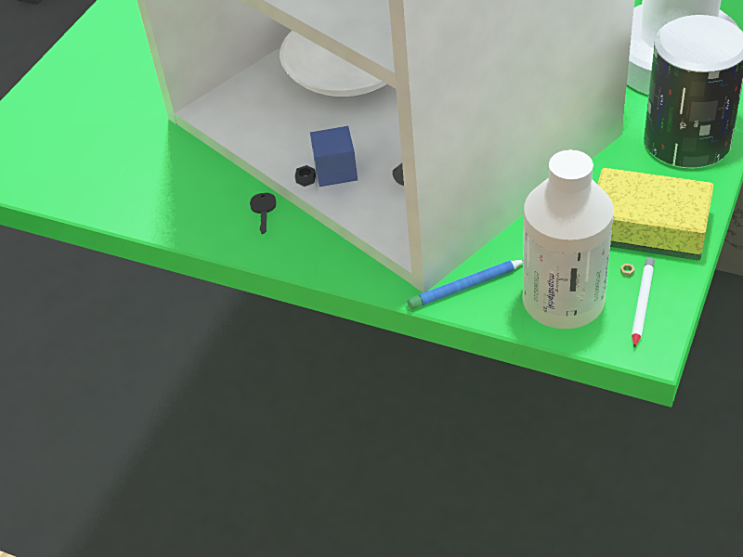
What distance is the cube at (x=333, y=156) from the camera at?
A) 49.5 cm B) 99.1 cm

B

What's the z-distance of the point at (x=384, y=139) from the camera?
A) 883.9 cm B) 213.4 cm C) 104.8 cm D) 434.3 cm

C

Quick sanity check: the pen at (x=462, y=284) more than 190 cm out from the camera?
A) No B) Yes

A

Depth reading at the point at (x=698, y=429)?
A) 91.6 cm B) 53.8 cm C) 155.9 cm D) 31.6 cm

C

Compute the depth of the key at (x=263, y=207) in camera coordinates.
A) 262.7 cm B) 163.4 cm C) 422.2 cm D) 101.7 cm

D

